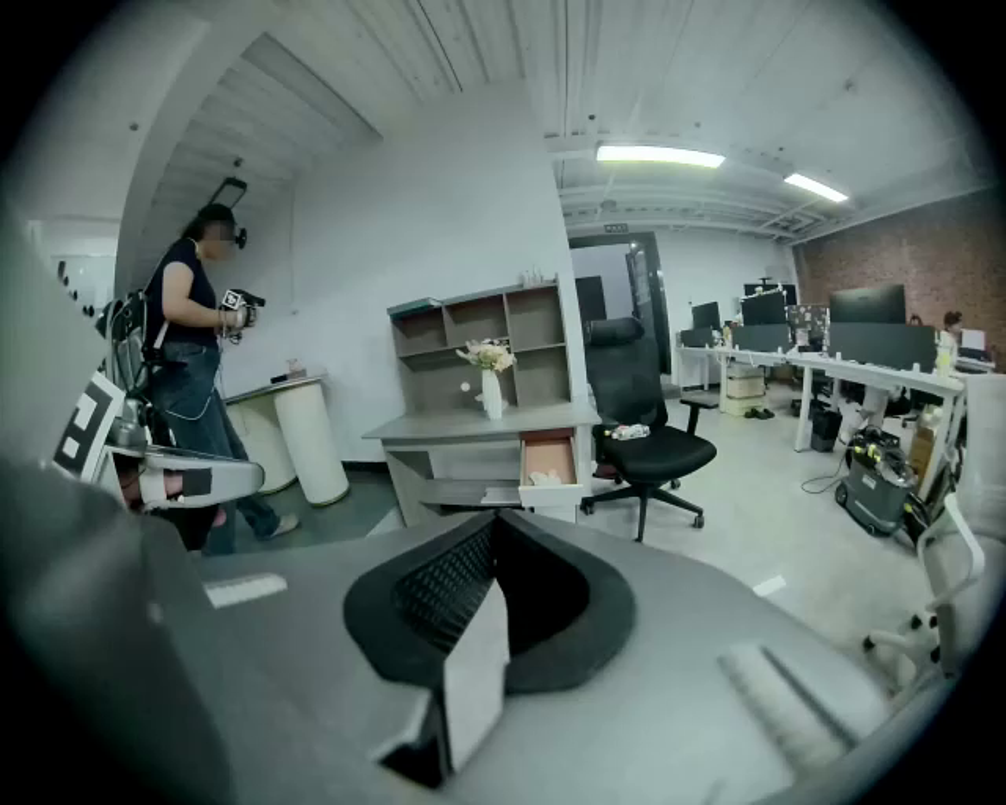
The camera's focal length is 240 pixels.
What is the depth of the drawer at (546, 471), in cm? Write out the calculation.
Actual size ≈ 19.7 cm
Edges: (521, 471), (576, 471)
Apparent size = 576 - 521 = 55 px
Distance from the camera = focal length * actual size / apparent size = 240 * 19.7 / 55 = 86.0 cm
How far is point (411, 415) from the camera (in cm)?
126.1
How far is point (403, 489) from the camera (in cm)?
108.0
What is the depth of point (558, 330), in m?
1.133
